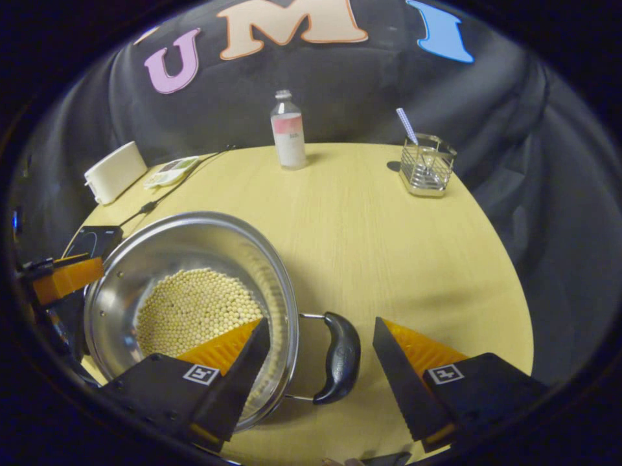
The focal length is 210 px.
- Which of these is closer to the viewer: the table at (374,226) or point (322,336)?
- point (322,336)
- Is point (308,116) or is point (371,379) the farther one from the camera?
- point (308,116)
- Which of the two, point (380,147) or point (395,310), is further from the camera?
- point (380,147)
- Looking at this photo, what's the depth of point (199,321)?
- 19.1 cm
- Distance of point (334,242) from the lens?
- 27.7 cm
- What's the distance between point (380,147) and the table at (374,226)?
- 34.4 cm
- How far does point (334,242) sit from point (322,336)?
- 13.9 cm
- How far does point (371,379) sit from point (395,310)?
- 9.0 cm
